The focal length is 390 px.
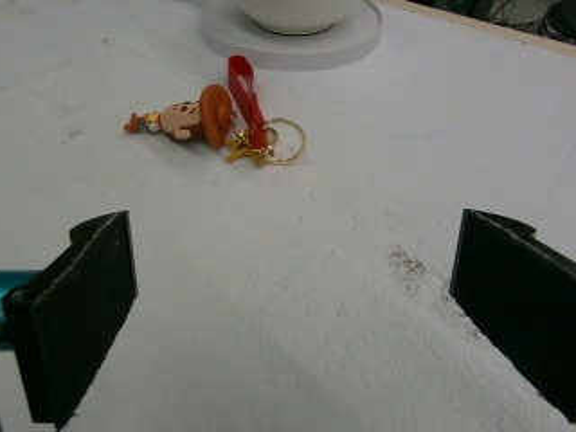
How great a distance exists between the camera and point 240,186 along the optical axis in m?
0.224

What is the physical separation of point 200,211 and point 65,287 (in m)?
0.145

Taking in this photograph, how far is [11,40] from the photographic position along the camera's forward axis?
0.342 metres

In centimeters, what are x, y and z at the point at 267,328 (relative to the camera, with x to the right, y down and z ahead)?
(-0.9, 4.8, 16.5)

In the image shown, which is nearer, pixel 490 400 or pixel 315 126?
pixel 490 400

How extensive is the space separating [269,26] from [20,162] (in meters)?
0.221

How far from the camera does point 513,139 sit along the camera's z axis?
0.265 m

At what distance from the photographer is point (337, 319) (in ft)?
0.558

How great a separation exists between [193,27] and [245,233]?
0.861 feet

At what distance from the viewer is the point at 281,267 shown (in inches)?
7.37

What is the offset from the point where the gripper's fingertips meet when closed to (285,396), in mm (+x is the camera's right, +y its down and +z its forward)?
(1, 61, 34)

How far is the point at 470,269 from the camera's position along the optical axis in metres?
0.096

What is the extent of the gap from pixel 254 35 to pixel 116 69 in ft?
0.392

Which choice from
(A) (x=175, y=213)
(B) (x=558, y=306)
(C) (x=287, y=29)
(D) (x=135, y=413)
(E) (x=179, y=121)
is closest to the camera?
(B) (x=558, y=306)

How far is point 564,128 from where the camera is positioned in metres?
0.276

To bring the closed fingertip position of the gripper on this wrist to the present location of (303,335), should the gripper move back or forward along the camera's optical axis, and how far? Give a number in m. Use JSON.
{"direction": "forward", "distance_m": 0.052}

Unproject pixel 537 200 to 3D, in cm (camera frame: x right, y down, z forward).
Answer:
(13.6, -0.8, 22.7)

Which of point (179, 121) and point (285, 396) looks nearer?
point (285, 396)

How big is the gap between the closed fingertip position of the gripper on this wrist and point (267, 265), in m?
0.077

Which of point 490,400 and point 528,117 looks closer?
point 490,400

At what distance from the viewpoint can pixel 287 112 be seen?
0.276m

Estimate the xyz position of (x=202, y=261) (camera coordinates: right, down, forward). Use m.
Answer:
(-0.042, 0.022, 0.187)

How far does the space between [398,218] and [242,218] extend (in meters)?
0.083

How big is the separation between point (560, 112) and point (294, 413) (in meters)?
0.277

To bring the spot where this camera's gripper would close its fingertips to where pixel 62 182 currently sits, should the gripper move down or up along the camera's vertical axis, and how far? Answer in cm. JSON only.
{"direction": "up", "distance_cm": 2.6}

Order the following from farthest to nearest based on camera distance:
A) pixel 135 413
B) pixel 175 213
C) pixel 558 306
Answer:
1. pixel 175 213
2. pixel 135 413
3. pixel 558 306

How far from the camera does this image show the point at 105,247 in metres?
0.081
